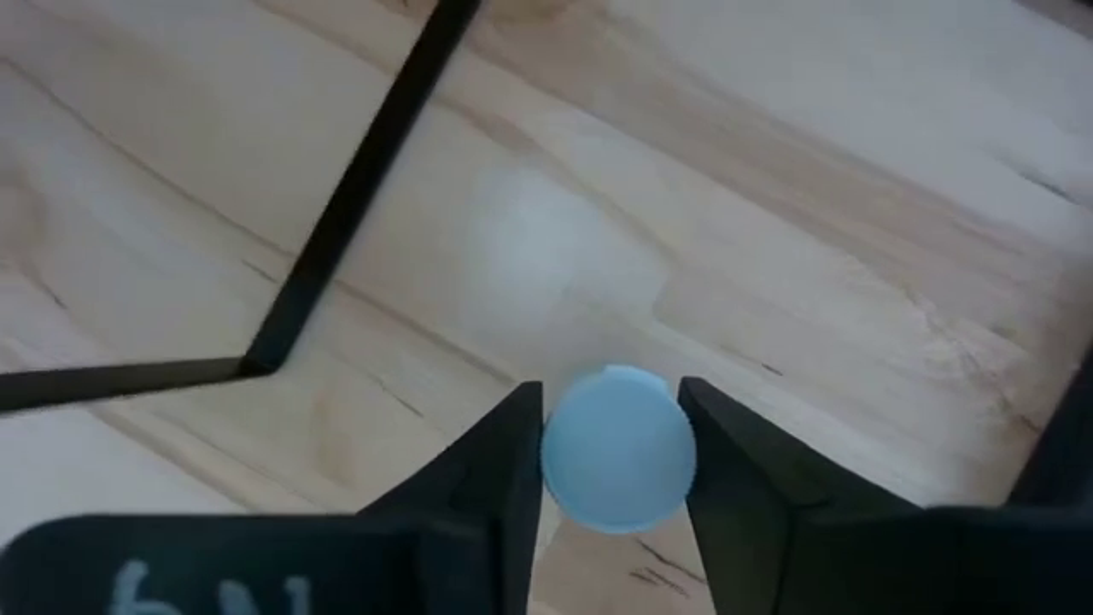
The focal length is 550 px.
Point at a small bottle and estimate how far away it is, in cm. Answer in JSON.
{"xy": [619, 450], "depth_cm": 9.0}
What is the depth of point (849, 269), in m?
0.16
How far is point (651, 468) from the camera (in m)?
0.09
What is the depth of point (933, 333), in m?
0.16
